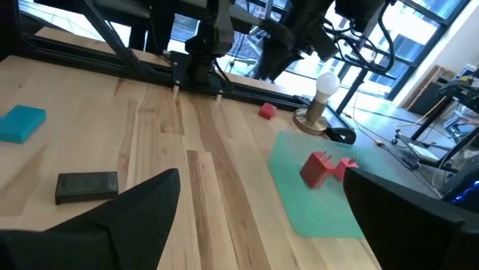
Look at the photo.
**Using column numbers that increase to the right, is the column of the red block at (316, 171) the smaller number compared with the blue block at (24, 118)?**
no

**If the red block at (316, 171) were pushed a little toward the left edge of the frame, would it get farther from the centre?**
no

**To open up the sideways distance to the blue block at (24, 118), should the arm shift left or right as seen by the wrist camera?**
right

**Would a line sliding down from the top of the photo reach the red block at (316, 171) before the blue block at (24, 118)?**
no

